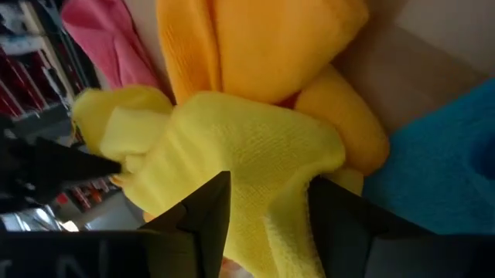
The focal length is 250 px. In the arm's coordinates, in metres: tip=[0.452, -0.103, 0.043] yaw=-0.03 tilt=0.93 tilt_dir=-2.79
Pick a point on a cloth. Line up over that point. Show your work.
Cloth: pixel (267, 143)
Spot straight below the gripper: (272, 185)
Error right in the image ≈ -0.009 m
Error up in the image ≈ 0.015 m
Image right, in the arm's axes = (cos(yaw), sin(yaw)) = (cos(-0.03), sin(-0.03)) = (1.000, -0.030)
Image up, in the arm's axes = (-sin(yaw), cos(yaw)) = (0.030, 1.000)
Move = error right × image right + error up × image up = -0.009 × (1.000, -0.030) + 0.015 × (0.030, 1.000) = (-0.009, 0.015) m
New position = tip + move = (0.452, -0.103) + (-0.009, 0.015) = (0.443, -0.088) m
Length of the move = √((-0.009)² + 0.015²) = 0.017 m
Lined up already (within 0.02 m)? 0.017 < 0.02, so yes
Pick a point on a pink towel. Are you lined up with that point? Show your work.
Pink towel: pixel (97, 19)
Spot straight below the gripper: (272, 185)
Error right in the image ≈ -0.240 m
Error up in the image ≈ 0.032 m
Image right, in the arm's axes = (cos(yaw), sin(yaw)) = (cos(-0.03), sin(-0.03)) = (1.000, -0.030)
Image up, in the arm's axes = (-sin(yaw), cos(yaw)) = (0.030, 1.000)
Move = error right × image right + error up × image up = -0.240 × (1.000, -0.030) + 0.032 × (0.030, 1.000) = (-0.239, 0.039) m
New position = tip + move = (0.452, -0.103) + (-0.239, 0.039) = (0.213, -0.064) m
Length of the move = √((-0.239)² + 0.039²) = 0.242 m
Lined up (within 0.02 m)? 0.242 ≥ 0.02, so no
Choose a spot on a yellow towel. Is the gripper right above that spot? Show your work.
Yellow towel: pixel (268, 37)
Spot straight below the gripper: (272, 185)
Error right in the image ≈ -0.031 m
Error up in the image ≈ 0.052 m
Image right, in the arm's axes = (cos(yaw), sin(yaw)) = (cos(-0.03), sin(-0.03)) = (1.000, -0.030)
Image up, in the arm's axes = (-sin(yaw), cos(yaw)) = (0.030, 1.000)
Move = error right × image right + error up × image up = -0.031 × (1.000, -0.030) + 0.052 × (0.030, 1.000) = (-0.029, 0.053) m
New position = tip + move = (0.452, -0.103) + (-0.029, 0.053) = (0.423, -0.050) m
Length of the move = √((-0.029)² + 0.053²) = 0.060 m
Lined up (within 0.02 m)? 0.060 ≥ 0.02, so no
